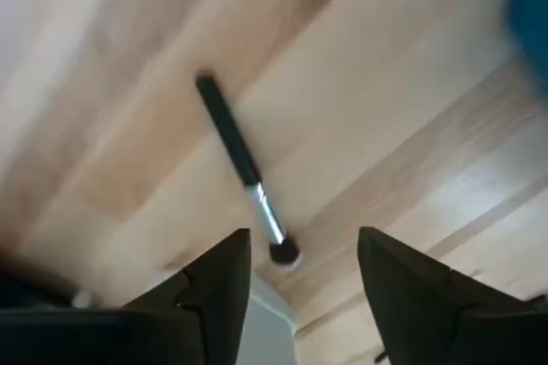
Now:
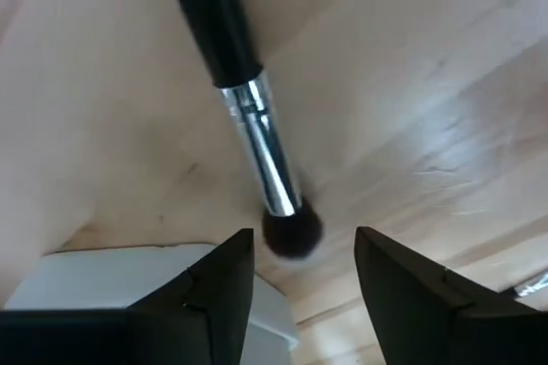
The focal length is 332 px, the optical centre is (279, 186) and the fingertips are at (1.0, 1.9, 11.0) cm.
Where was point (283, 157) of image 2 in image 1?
[275, 213]
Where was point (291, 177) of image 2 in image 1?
[280, 223]
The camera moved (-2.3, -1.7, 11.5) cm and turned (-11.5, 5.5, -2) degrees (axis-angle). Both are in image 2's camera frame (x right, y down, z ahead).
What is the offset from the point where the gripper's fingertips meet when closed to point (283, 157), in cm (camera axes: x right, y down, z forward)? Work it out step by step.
Match in image 1: (275, 213)
Lens distortion: small
With the camera's turn undone = (275, 213) rotated by (11.5, -5.5, 2) degrees = (243, 145)
Shift in x = 243 - 283 = -40 px
Pixels from centre = 243 - 279 = -36 px
Depth = (focal length * move right - pixels from centre * move ahead) / shift = (332 * (-2.3) - (-36) * 11.5) / (-40) = (-763.6 - (-414)) / (-40) = -349.6 / (-40) = 8.7 cm
Right of the camera = (x - centre x) * depth / focal length = (283 - 279) * 8.7 / 332 = 0.1 cm
Down from the camera = (y - centre y) * depth / focal length = (157 - 186) * 8.7 / 332 = -0.8 cm
Offset = (right, down, depth) - fingertips = (0.1, -0.8, 8.7) - (1.0, 1.9, 11.0) = (-0.9, -2.7, -2.3) cm
Between the fingers? no
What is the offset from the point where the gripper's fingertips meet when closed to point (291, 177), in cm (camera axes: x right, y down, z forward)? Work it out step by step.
Match in image 1: (280, 223)
Lens distortion: small
With the camera's turn undone = (280, 223) rotated by (11.5, -5.5, 2) degrees = (248, 156)
Shift in x = 248 - 291 = -43 px
Pixels from centre = 248 - 279 = -31 px
Depth = (focal length * move right - pixels from centre * move ahead) / shift = (332 * (-2.3) - (-31) * 11.5) / (-43) = (-763.6 - (-356.5)) / (-43) = -407.1 / (-43) = 9.5 cm
Right of the camera = (x - centre x) * depth / focal length = (291 - 279) * 9.5 / 332 = 0.3 cm
Down from the camera = (y - centre y) * depth / focal length = (177 - 186) * 9.5 / 332 = -0.3 cm
Offset = (right, down, depth) - fingertips = (0.3, -0.3, 9.5) - (1.0, 1.9, 11.0) = (-0.7, -2.2, -1.5) cm
Between the fingers? no
